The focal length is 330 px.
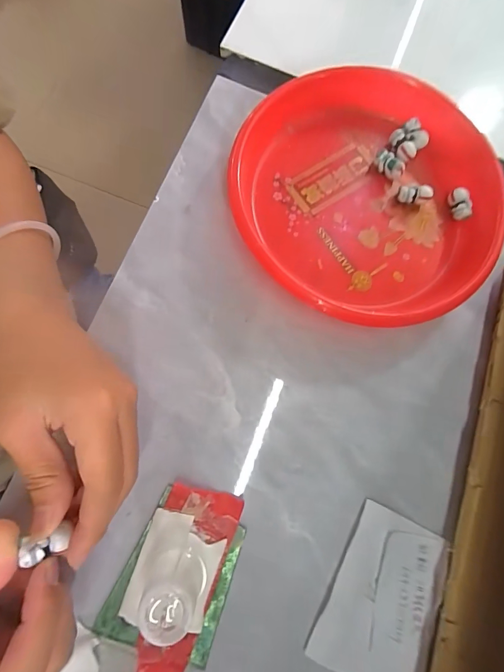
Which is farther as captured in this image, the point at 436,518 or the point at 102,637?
the point at 436,518

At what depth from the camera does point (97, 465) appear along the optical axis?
154mm

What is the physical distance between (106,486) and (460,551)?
21.2cm

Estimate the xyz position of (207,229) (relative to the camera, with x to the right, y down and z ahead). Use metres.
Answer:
(-0.033, -0.081, 0.248)

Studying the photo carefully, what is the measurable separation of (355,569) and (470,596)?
0.07 metres

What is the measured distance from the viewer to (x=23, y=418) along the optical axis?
156 mm

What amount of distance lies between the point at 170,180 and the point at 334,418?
0.21 m

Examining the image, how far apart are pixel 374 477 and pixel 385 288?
0.436ft

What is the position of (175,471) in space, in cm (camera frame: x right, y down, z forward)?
(-5.0, 8.7, 21.5)

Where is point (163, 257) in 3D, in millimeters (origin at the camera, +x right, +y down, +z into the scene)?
(-65, -58, 240)

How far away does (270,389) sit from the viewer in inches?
9.01

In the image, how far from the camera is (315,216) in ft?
0.83

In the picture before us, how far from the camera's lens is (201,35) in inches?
47.87

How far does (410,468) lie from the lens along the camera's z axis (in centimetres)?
23.0

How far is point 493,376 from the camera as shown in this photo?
0.23 m

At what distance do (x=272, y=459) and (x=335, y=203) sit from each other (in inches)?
7.70

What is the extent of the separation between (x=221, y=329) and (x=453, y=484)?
0.630 ft

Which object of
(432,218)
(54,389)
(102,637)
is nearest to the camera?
(54,389)

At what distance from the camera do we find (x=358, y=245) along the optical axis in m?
0.25

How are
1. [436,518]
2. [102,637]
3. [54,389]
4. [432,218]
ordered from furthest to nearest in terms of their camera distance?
[432,218] → [436,518] → [102,637] → [54,389]

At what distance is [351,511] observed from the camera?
0.22 meters

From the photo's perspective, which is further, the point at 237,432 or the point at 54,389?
the point at 237,432

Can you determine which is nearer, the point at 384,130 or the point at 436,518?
the point at 436,518
